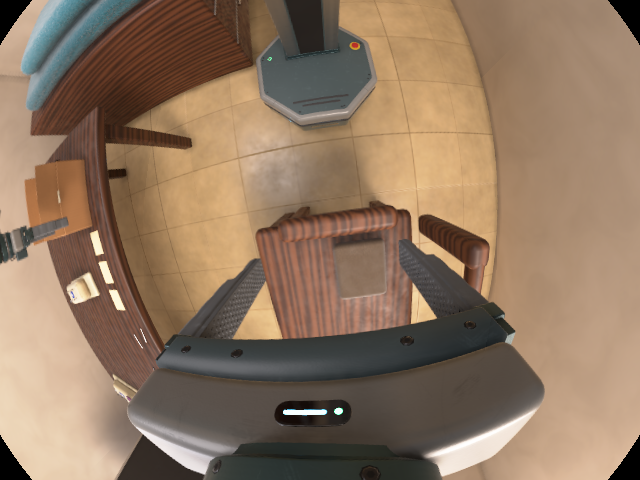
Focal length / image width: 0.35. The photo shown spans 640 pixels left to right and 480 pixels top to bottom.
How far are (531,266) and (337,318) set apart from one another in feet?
3.824

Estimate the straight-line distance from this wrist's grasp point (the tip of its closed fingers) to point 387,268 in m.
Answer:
0.650

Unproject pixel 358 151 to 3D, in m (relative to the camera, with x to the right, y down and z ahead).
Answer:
(0.210, -0.484, 1.159)

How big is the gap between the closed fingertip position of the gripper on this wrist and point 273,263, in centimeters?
64.2

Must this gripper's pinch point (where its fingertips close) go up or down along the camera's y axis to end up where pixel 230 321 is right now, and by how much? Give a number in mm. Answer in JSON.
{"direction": "down", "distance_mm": 33}

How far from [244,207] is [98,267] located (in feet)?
2.850

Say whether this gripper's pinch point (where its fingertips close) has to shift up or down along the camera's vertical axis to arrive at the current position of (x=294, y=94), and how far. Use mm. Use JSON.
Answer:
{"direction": "up", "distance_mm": 667}

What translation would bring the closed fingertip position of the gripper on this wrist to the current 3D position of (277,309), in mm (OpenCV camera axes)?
(-182, 262, 670)

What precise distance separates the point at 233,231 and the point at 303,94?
879mm

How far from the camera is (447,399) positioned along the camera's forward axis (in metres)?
0.039

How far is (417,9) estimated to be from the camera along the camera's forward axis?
835 mm

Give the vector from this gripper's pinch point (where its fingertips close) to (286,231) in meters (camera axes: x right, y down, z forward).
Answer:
(-0.116, -0.047, 0.504)

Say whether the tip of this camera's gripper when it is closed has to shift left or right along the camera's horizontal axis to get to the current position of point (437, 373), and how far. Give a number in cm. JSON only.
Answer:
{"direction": "right", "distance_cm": 2.2}

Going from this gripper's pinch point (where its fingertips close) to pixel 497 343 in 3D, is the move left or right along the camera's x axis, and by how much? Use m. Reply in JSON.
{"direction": "right", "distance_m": 0.047}

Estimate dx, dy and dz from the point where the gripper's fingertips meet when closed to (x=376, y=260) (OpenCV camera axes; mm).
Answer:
(184, 50, 549)

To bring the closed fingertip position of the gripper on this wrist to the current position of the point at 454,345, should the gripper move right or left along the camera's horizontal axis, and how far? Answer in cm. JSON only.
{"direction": "right", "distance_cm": 3.2}

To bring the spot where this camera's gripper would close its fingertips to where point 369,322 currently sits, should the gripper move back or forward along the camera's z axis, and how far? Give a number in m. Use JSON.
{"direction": "forward", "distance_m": 0.667}

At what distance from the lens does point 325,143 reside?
3.790 ft

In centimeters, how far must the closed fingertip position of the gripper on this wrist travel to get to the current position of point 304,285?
65.3

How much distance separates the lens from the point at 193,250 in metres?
1.368
